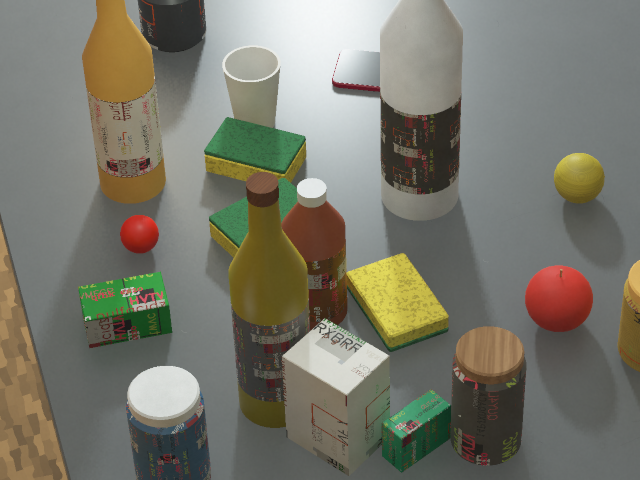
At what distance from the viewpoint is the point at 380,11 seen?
2.475m

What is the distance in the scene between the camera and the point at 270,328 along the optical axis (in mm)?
1881

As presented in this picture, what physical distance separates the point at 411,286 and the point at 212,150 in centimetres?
31.0

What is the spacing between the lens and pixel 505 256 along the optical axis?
7.058 ft

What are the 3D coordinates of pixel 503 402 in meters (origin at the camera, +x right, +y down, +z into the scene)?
(0.175, 0.155, 1.870)

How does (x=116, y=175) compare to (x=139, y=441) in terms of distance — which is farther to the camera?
(x=116, y=175)

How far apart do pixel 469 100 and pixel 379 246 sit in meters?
0.273

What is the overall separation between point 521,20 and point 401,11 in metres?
0.455

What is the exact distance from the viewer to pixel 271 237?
1.830 meters

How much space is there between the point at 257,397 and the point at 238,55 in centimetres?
50.1

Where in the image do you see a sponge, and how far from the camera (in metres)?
(397, 302), 2.070 metres

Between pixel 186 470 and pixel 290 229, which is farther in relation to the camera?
pixel 290 229

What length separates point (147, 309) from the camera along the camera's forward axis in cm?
204.9

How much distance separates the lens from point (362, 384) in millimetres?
1866

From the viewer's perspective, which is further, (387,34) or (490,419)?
(387,34)

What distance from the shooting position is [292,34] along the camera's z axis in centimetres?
244.6

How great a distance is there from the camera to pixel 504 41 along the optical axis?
242.4 cm

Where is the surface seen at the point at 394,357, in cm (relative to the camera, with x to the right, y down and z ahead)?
(7.8, 12.3, 204.8)
